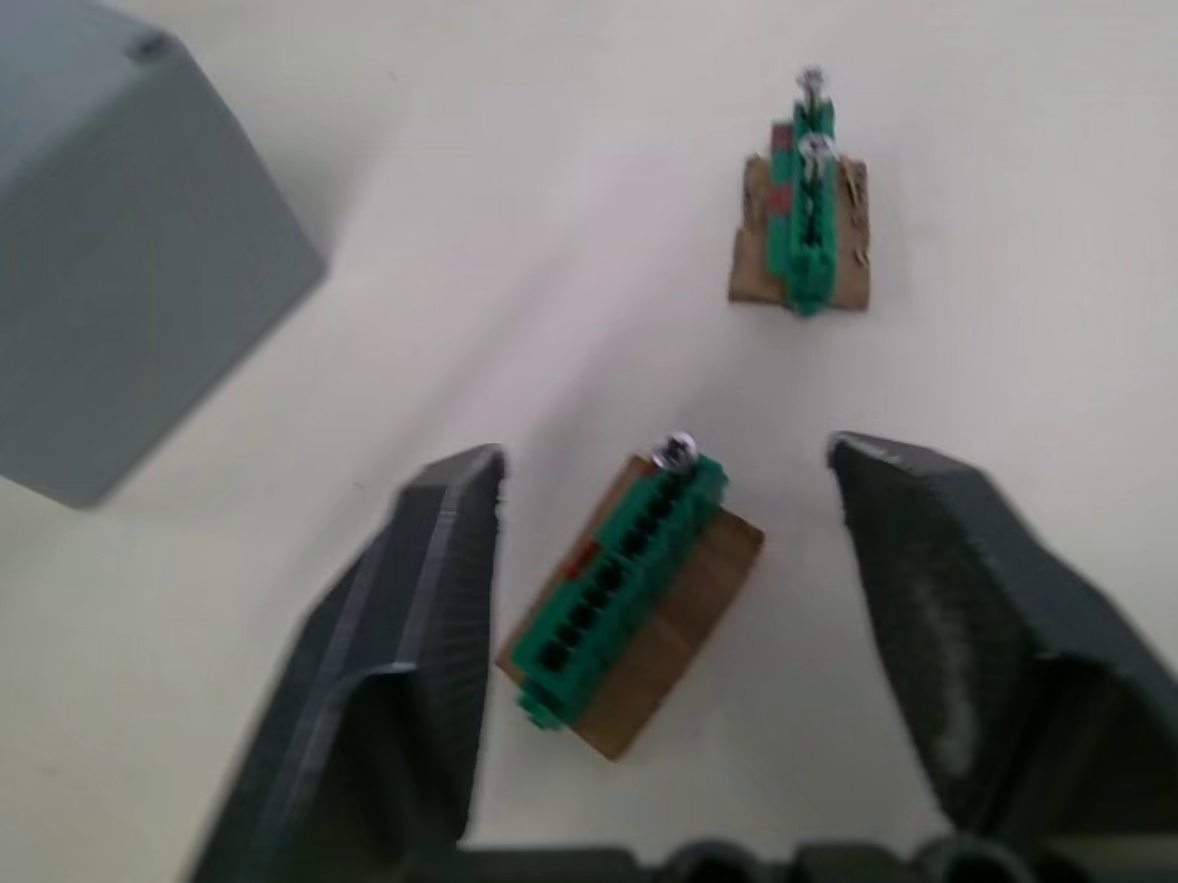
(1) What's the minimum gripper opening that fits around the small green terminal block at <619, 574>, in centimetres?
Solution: approximately 1.4 centimetres
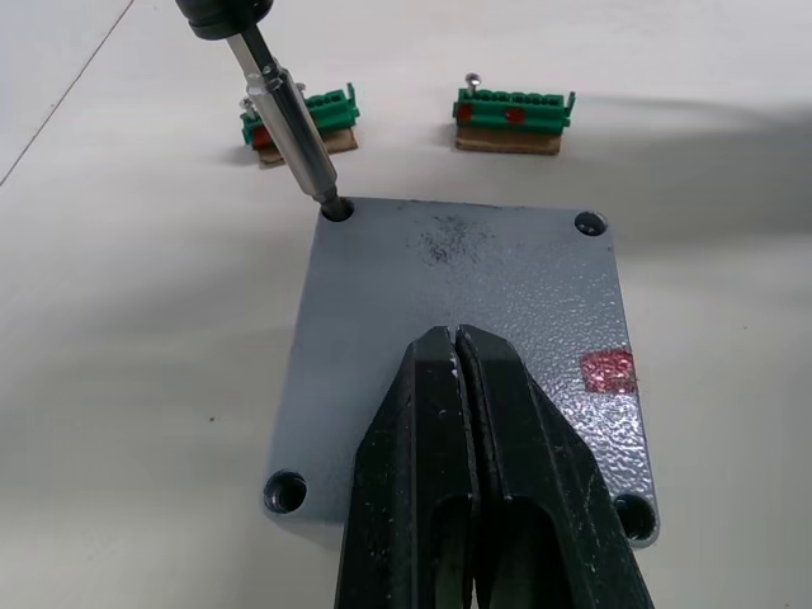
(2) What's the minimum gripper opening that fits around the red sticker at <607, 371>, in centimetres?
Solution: approximately 1.1 centimetres
